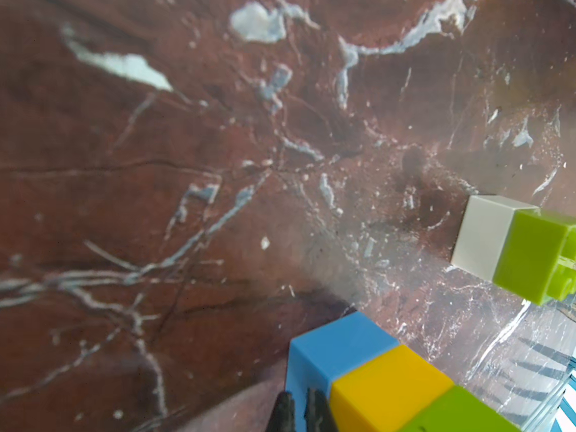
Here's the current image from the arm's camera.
Test item: indicate whether the yellow brick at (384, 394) is located left or right of the gripper. Use a full sentence.
Answer:
From the hand's current position, the yellow brick is to the right.
